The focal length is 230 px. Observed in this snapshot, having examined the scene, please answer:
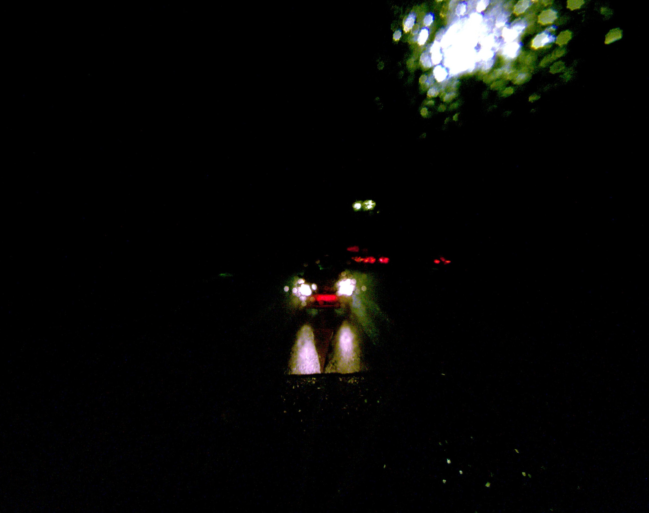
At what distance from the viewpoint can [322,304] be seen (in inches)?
247

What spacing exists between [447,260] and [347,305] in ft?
79.4

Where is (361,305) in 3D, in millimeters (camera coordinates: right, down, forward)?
(1228, 1574, 7755)

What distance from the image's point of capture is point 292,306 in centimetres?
799

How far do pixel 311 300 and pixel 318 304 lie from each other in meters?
0.22

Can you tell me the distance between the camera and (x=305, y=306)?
6.29 meters

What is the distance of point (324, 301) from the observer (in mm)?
6178

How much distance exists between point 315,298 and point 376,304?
8.67ft

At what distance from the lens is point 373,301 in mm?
8304

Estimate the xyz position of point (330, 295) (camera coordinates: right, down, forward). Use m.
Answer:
(0.12, 0.99, 6.22)

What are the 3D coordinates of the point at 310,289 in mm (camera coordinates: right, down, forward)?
(-430, 868, 6438)

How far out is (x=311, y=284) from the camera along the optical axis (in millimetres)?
6679

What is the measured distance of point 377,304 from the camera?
773 centimetres

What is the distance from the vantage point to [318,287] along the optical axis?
634cm

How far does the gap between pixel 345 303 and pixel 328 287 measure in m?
0.82

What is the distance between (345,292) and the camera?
21.6 ft
